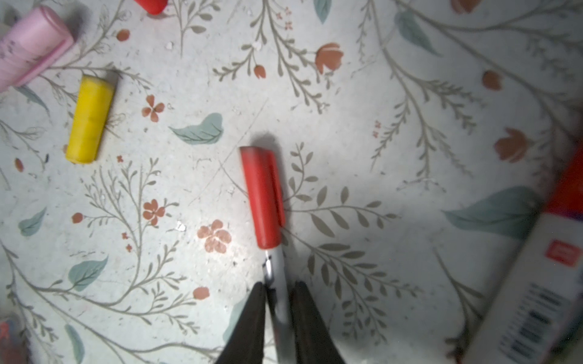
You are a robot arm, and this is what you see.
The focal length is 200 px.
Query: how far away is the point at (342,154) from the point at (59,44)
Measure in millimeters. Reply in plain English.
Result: Approximately 152 mm.
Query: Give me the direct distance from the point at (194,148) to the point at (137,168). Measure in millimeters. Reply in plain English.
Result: Looks like 35 mm.
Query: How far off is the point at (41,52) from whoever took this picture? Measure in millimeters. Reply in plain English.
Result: It's roughly 102 mm from the lens.
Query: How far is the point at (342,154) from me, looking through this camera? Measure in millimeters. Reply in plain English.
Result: That's 89 mm.
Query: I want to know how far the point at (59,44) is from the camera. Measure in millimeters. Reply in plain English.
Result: 105 mm.
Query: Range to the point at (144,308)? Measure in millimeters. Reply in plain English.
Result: 112 mm, roughly.
